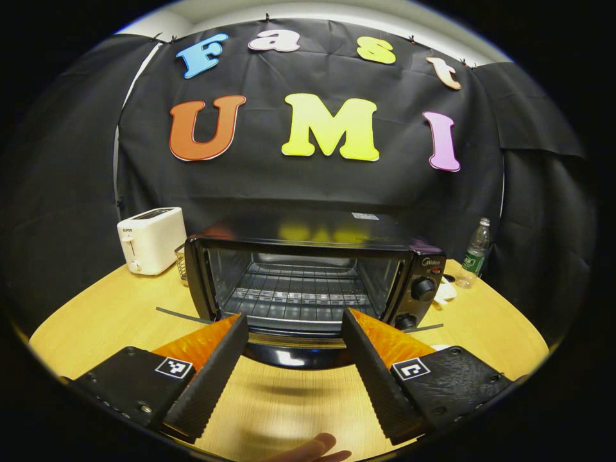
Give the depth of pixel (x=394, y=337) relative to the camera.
It's about 10 centimetres away.

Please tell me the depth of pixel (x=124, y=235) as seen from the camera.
Pixel (x=124, y=235) sits about 34 centimetres away.

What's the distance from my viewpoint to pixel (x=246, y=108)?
About 56 centimetres.

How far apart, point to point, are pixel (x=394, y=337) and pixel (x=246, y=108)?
They're about 76 centimetres apart.

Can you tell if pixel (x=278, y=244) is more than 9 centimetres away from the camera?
yes

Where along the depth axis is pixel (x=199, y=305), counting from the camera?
24 centimetres, roughly.

